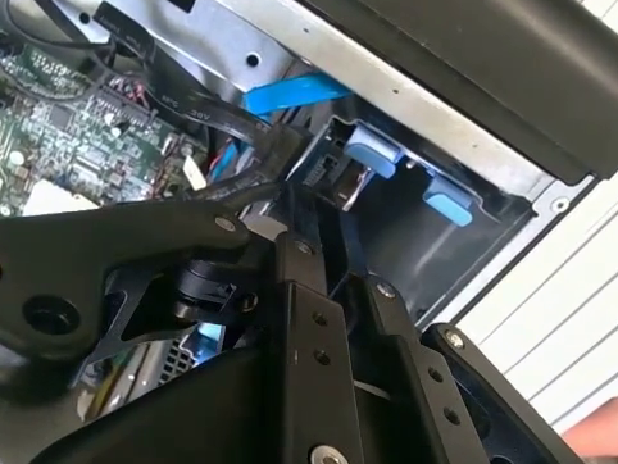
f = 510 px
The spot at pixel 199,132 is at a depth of 11.9 inches.
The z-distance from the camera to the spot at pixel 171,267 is 4.0 inches.
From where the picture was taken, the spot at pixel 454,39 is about 5.1 inches away.
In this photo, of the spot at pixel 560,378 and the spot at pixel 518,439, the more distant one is the spot at pixel 560,378.
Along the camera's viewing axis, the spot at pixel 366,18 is 5.0 inches out.
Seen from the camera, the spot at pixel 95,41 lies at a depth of 11.0 inches.
